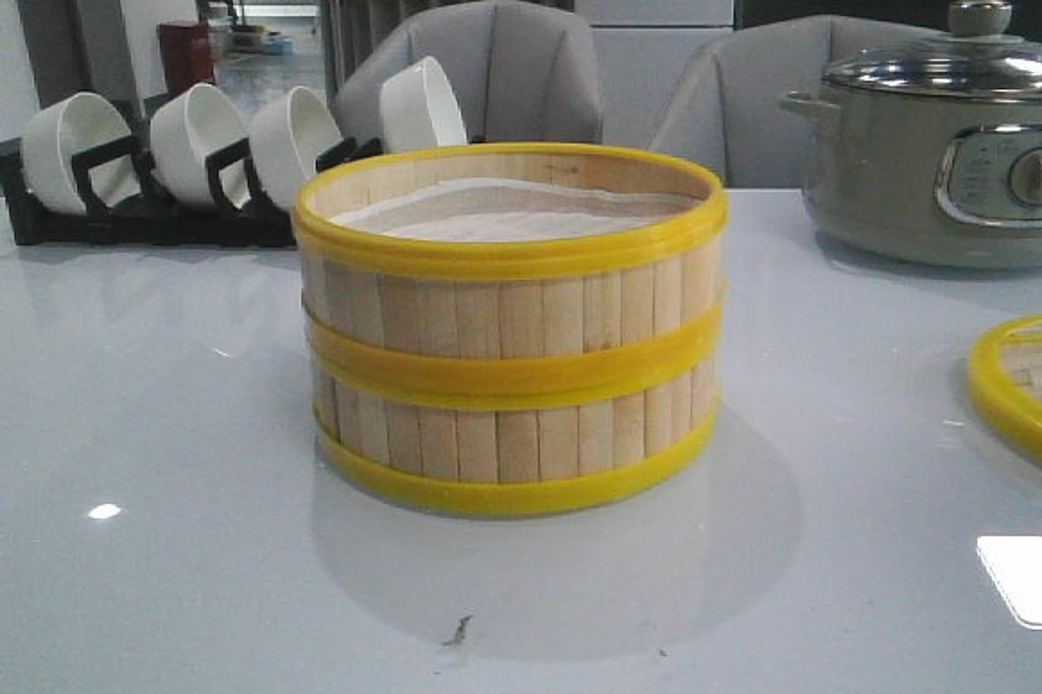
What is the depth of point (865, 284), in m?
0.689
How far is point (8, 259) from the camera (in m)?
0.766
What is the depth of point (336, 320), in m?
0.397
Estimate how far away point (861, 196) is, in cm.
69.0
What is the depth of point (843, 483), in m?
0.431
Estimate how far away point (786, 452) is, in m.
0.458
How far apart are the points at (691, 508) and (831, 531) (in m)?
0.063
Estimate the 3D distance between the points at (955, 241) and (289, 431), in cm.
49.1
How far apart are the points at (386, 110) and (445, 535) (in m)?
0.454
